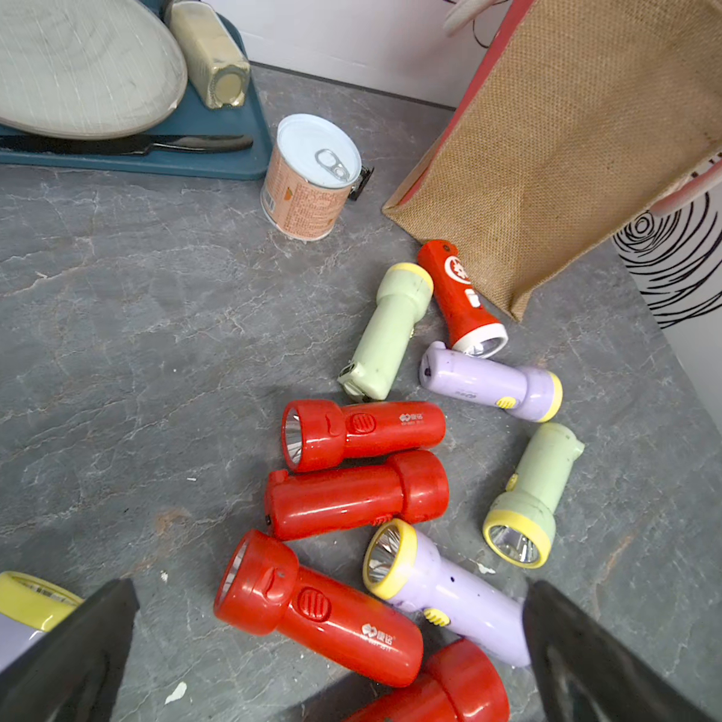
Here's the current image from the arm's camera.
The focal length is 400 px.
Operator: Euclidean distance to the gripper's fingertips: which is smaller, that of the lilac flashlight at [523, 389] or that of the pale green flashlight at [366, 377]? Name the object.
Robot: The pale green flashlight.
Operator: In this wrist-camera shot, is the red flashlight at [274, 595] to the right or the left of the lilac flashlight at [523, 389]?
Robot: Left.
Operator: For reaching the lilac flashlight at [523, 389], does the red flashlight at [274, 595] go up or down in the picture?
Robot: Up.
